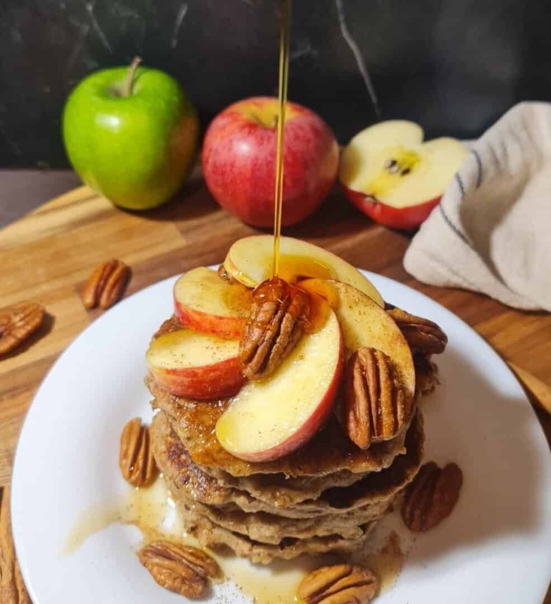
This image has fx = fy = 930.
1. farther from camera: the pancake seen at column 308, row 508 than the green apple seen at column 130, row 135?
no
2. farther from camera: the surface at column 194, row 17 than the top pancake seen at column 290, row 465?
yes
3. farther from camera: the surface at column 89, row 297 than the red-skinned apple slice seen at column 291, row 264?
yes
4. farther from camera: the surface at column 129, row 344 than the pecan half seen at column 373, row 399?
yes
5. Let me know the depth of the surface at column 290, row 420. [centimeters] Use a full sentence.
The distance from the camera to the surface at column 290, row 420 is 31.9 cm.
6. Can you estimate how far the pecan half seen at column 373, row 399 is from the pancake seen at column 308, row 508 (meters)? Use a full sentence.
The direct distance between the pancake seen at column 308, row 508 and the pecan half seen at column 373, row 399 works out to 0.052 m.
